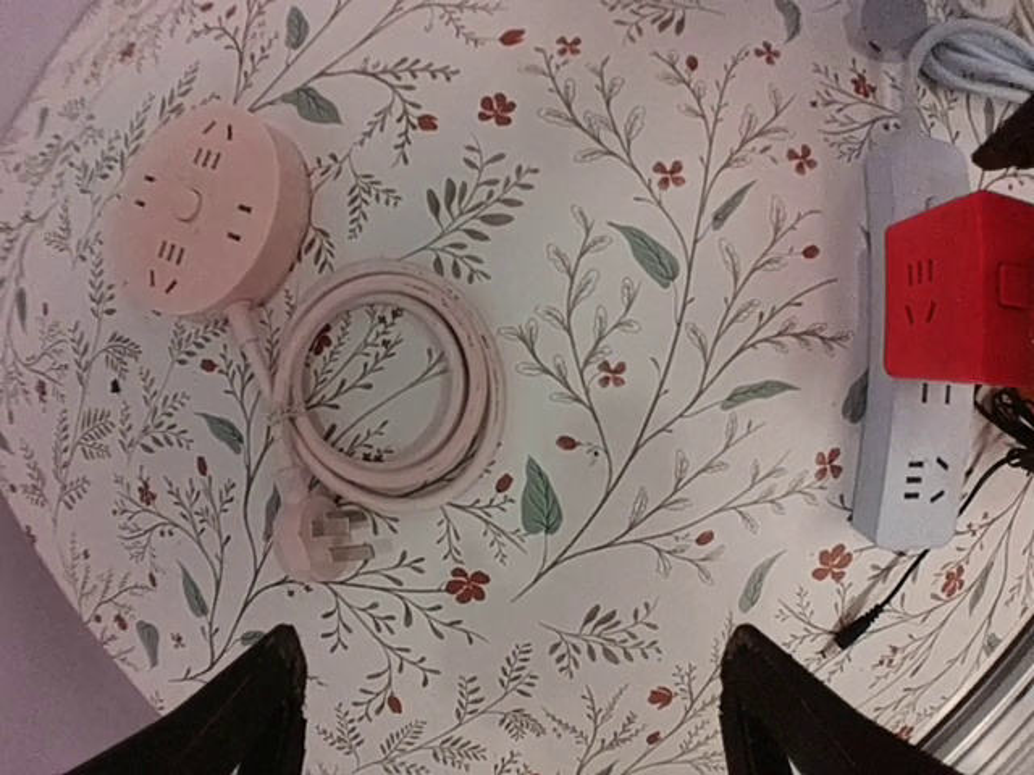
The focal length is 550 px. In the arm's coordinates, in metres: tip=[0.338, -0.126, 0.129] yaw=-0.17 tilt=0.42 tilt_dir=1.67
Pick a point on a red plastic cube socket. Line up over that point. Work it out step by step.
Red plastic cube socket: at (960, 259)
Spot straight below the gripper: (551, 499)
Error right in the image ≈ 0.132 m
Error up in the image ≈ 0.090 m
Image right, in the arm's axes = (cos(yaw), sin(yaw)) = (cos(-0.17), sin(-0.17)) = (0.986, -0.169)
Image up, in the arm's axes = (-sin(yaw), cos(yaw)) = (0.169, 0.986)
Move = error right × image right + error up × image up = 0.132 × (0.986, -0.169) + 0.090 × (0.169, 0.986) = (0.145, 0.066) m
Target = tip + move = (0.338, -0.126) + (0.145, 0.066) = (0.483, -0.060) m
Distance to move = √(0.145² + 0.066²) = 0.159 m
Lined up before moving (within 0.02 m)? 0.159 ≥ 0.02, so no
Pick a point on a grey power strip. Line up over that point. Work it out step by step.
Grey power strip: at (916, 420)
Spot straight below the gripper: (551, 499)
Error right in the image ≈ 0.147 m
Error up in the image ≈ 0.035 m
Image right, in the arm's axes = (cos(yaw), sin(yaw)) = (cos(-0.17), sin(-0.17)) = (0.986, -0.169)
Image up, in the arm's axes = (-sin(yaw), cos(yaw)) = (0.169, 0.986)
Move = error right × image right + error up × image up = 0.147 × (0.986, -0.169) + 0.035 × (0.169, 0.986) = (0.151, 0.010) m
Target = tip + move = (0.338, -0.126) + (0.151, 0.010) = (0.489, -0.116) m
Distance to move = √(0.151² + 0.010²) = 0.151 m
Lined up before moving (within 0.02 m)? 0.151 ≥ 0.02, so no
